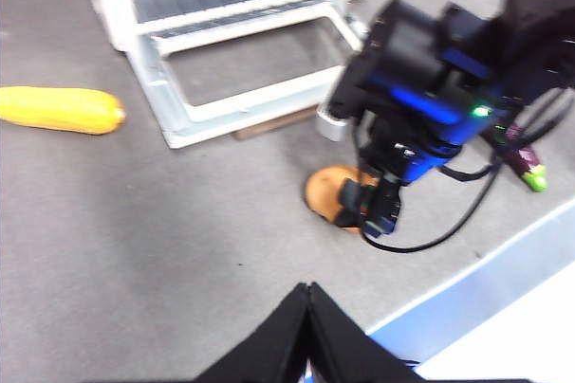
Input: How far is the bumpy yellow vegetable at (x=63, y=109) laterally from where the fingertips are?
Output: Left by 24.7 centimetres.
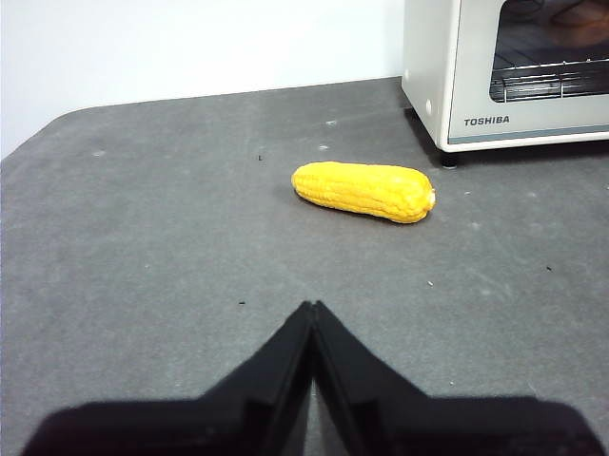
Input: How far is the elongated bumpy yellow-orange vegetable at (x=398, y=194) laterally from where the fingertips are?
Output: Right by 6.8 centimetres.
